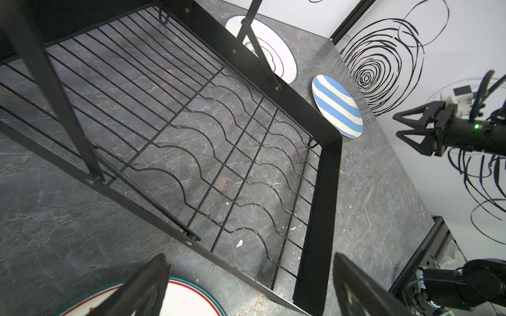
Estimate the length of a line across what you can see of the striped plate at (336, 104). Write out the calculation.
Actual span ≈ 20.8 cm
Edges: (313, 78), (361, 133)
Apparent span = √((361 − 313)² + (133 − 78)²) = 73 px
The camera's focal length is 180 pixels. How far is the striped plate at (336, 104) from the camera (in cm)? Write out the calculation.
Distance = focal length × actual span / apparent span = 180 × 20.8 / 73 = 51.3 cm
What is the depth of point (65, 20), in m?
0.20
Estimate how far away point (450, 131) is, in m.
0.37
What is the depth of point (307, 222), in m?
0.30
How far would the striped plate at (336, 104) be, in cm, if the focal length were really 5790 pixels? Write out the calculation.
Distance = focal length × actual span / apparent span = 5790 × 20.8 / 73 = 1649.8 cm
